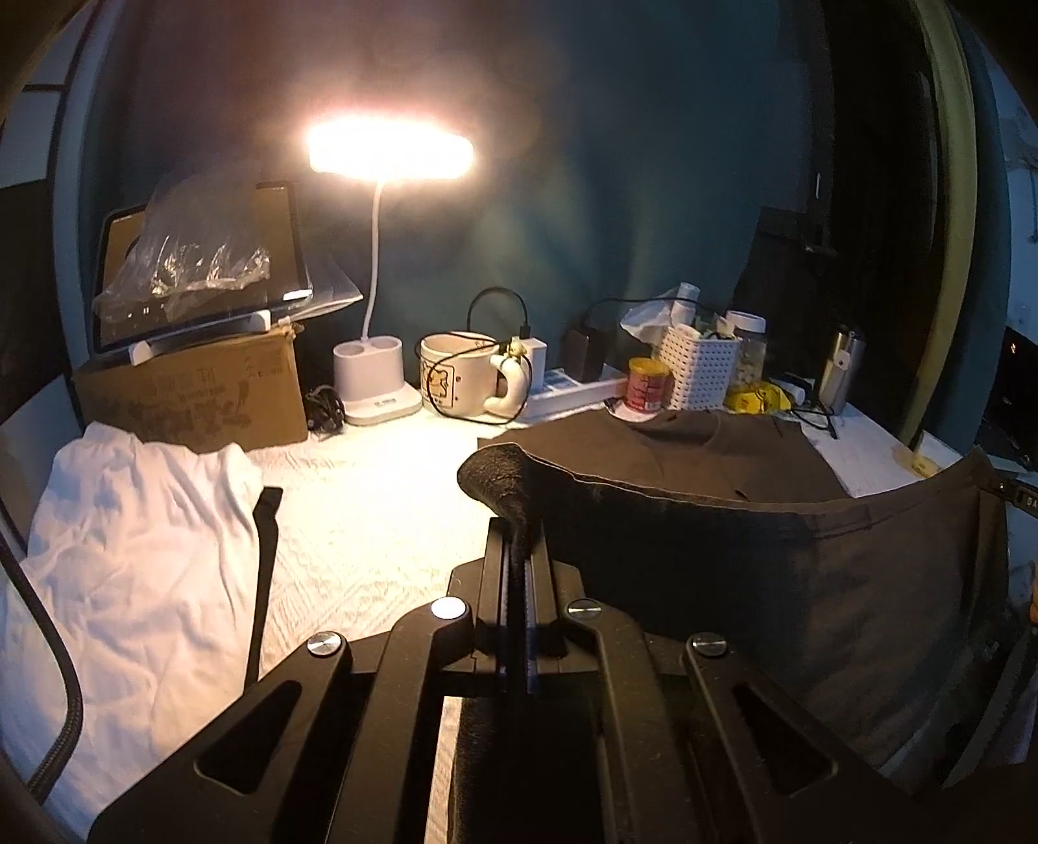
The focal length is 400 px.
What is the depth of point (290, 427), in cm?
38.2
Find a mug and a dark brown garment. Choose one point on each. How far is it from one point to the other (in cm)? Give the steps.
Mug: pixel (462, 385), depth ≈ 46.3 cm
Dark brown garment: pixel (719, 455), depth ≈ 43.5 cm
Offset across the image ≈ 31.5 cm
Depth offset = 46.3 - 43.5 = 2.8 cm
Straight-line distance = √(offset across the image² + depth offset²) = √(31.5² + 2.8²) = 31.6 cm
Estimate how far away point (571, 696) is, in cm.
6.4
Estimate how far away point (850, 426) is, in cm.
53.0
